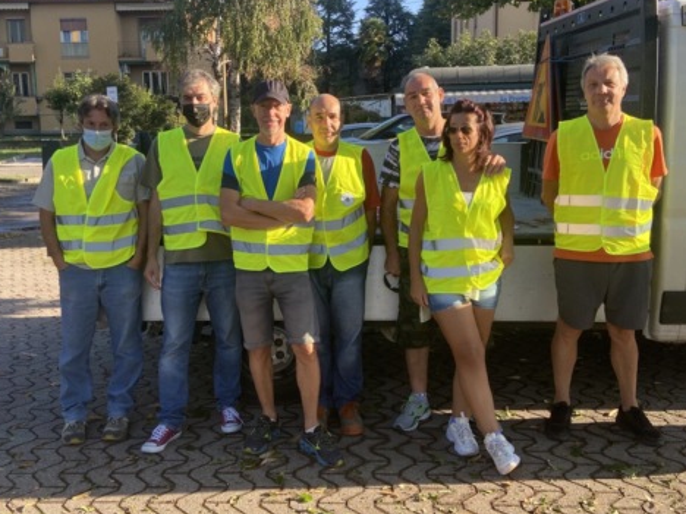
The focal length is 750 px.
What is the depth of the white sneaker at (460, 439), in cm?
363.0
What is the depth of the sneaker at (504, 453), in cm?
337.2
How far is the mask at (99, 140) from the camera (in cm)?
351.1
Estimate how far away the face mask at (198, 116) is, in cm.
342.9
